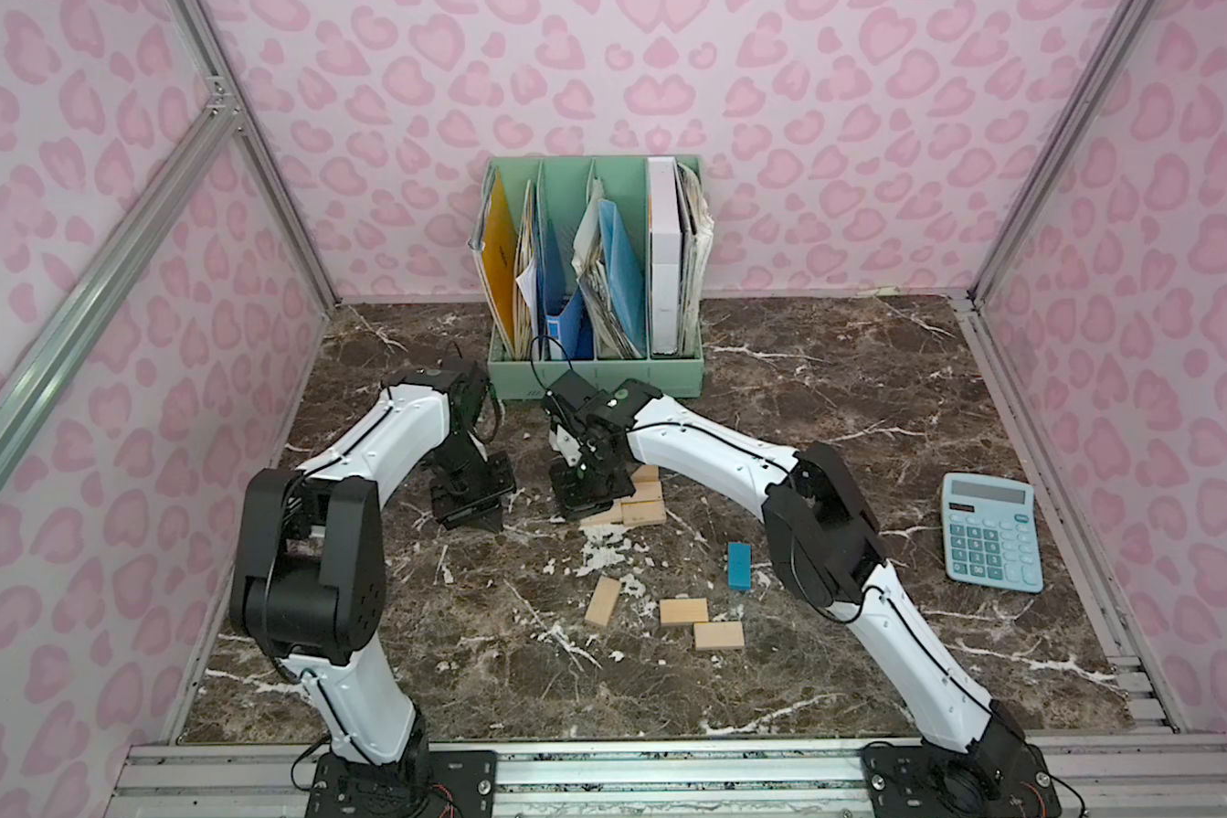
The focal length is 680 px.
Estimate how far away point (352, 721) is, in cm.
58.1
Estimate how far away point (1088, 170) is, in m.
1.00
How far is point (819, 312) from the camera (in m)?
1.21
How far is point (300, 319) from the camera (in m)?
1.20
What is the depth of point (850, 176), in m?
1.09
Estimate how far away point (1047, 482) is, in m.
1.02
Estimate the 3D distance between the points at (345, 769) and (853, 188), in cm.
102.9
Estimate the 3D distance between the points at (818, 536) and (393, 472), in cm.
37.1
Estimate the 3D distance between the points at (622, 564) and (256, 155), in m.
0.79
